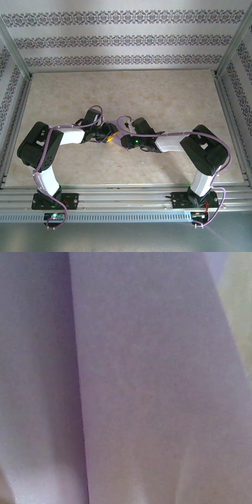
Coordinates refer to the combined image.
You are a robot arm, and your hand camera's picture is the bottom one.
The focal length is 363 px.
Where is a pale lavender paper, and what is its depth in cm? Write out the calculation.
Position in the image: (152, 392)
Edge pixels: (82, 403), (250, 389)
Size in pixels = sqrt((250 - 82)^2 + (403 - 389)^2) = 169 px
Physical size: about 4.3 cm
Distance = focal length * physical size / size in pixels = 363 * 4.3 / 169 = 9.2 cm
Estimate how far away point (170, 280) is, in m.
0.083
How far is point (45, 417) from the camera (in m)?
0.085
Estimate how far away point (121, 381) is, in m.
0.088
